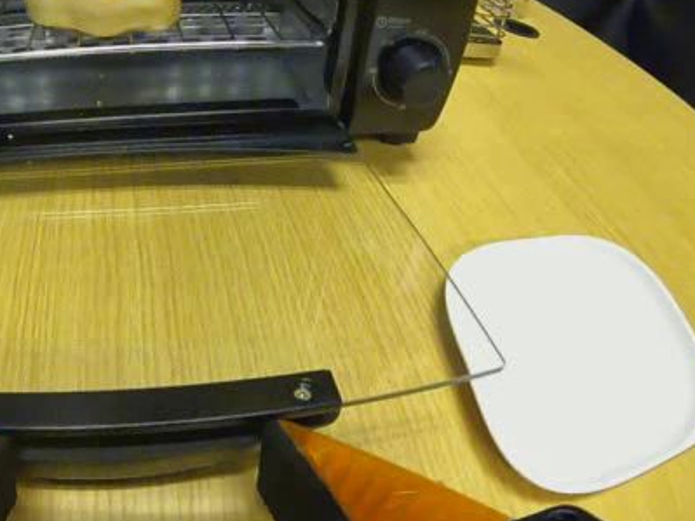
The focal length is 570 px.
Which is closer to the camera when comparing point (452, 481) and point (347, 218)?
point (452, 481)

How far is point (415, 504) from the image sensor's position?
11.1cm

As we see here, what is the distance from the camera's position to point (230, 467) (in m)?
0.17

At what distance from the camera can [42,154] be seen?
0.759ft

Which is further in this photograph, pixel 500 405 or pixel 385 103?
pixel 385 103

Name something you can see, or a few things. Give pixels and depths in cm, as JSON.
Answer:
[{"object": "bare white plate", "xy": [582, 358], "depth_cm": 23.4}]

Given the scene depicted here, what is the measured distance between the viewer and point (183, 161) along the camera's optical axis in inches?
11.16

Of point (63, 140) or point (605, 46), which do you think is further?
point (605, 46)

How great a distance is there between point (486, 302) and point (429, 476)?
92mm

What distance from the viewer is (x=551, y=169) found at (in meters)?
0.35

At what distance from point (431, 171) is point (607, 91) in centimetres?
29.5

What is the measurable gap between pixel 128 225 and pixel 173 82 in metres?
0.09

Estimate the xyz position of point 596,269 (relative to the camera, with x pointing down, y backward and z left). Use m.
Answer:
(0.009, -0.278, -0.136)

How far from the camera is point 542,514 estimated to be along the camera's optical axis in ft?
0.32

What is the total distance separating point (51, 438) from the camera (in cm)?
13.7

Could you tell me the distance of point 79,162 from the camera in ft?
0.87

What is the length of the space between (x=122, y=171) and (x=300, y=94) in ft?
0.35

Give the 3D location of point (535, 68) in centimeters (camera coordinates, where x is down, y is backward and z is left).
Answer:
(-19.1, -48.4, -19.2)
